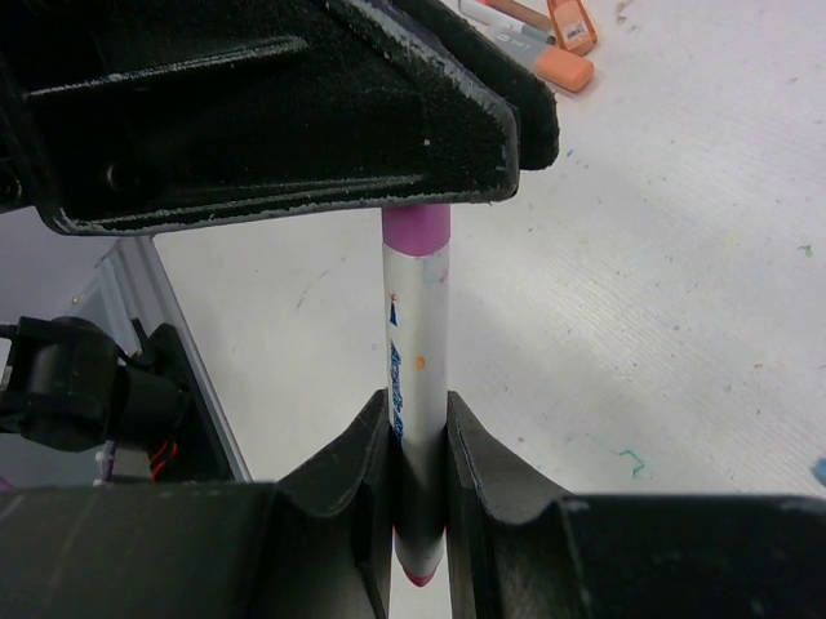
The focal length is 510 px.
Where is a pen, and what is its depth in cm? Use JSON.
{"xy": [414, 231], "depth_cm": 8.9}
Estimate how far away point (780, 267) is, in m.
0.272
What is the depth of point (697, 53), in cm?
33.9
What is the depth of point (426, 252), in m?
0.092
